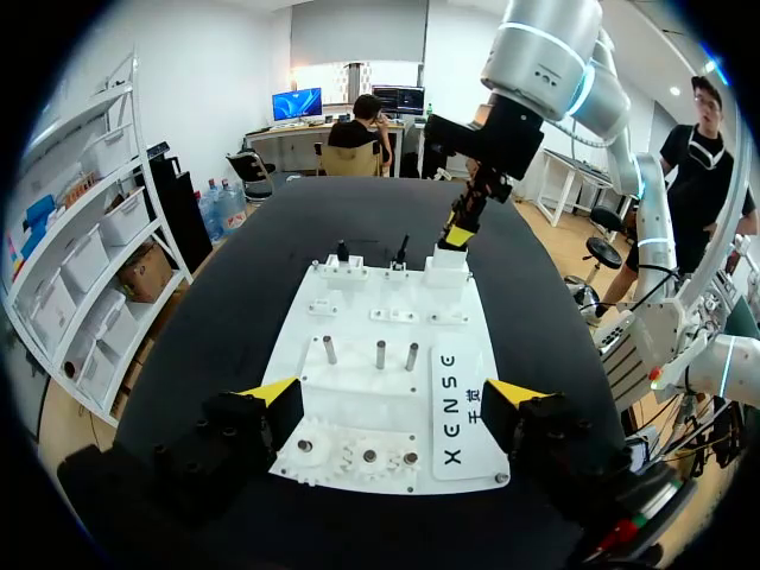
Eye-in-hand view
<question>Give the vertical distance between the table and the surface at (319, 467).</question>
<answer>It's 1.7 centimeters up.</answer>
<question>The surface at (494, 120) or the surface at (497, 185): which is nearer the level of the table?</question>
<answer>The surface at (497, 185) is lower.</answer>
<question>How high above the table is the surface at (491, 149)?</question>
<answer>It's 20.8 centimeters up.</answer>
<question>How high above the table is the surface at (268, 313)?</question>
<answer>Its height is 0.0 centimeters.</answer>
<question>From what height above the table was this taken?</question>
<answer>It's 23.9 centimeters up.</answer>
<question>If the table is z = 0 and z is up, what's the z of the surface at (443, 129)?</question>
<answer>Its height is 22.0 centimeters.</answer>
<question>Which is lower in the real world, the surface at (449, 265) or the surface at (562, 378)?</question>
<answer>It's the surface at (562, 378).</answer>
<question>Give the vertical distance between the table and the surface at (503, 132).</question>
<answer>It's 22.9 centimeters up.</answer>
